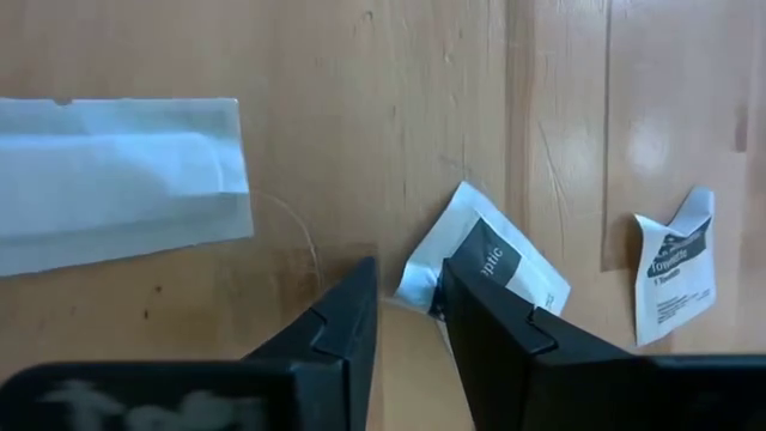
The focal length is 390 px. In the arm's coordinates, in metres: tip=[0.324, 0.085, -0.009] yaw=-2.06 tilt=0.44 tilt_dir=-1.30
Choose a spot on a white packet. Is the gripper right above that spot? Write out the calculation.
White packet: at (676, 268)
Going straight down, the gripper lands at: (417, 279)
Offset right in the picture ≈ 0.120 m
Offset up in the picture ≈ -0.006 m (measured in the arm's xy plane; from this camera angle, the point appears above the landing spot)
Picture right, in the arm's axes = (cos(yaw), sin(yaw)) = (cos(-2.06), sin(-2.06)) = (-0.470, -0.883)
Picture up, in the arm's axes = (-sin(yaw), cos(yaw)) = (0.883, -0.470)
Move = offset right * picture right + offset up * picture up = 0.120 * (-0.470, -0.883) + (-0.006) * (0.883, -0.470) = (-0.062, -0.103) m
New position = tip + move = (0.324, 0.085) + (-0.062, -0.103) = (0.262, -0.018) m
Length of the move = sqrt((-0.062)^2 + (-0.103)^2) = 0.120 m
Lined up (within 0.02 m)? 0.120 >= 0.02, so no
